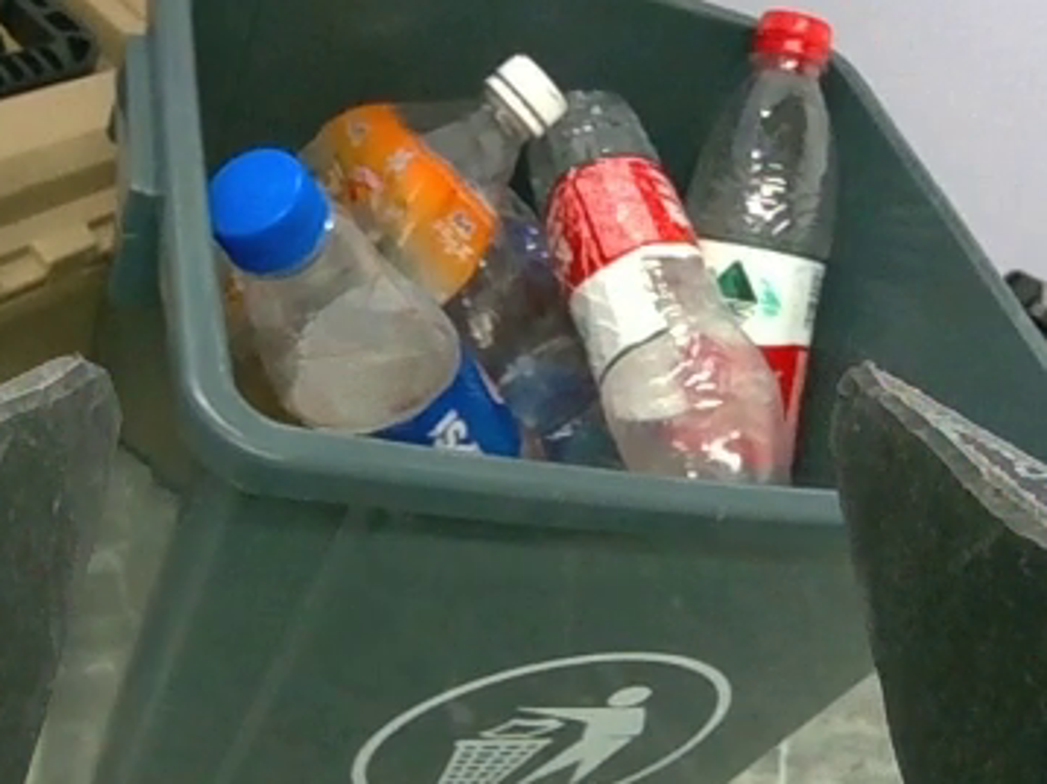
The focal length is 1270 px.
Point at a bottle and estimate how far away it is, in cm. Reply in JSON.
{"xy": [691, 396], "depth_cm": 44.4}
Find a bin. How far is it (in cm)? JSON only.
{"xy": [484, 650], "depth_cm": 36.5}
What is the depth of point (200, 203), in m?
0.32
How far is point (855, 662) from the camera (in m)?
0.44
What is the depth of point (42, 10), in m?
0.57
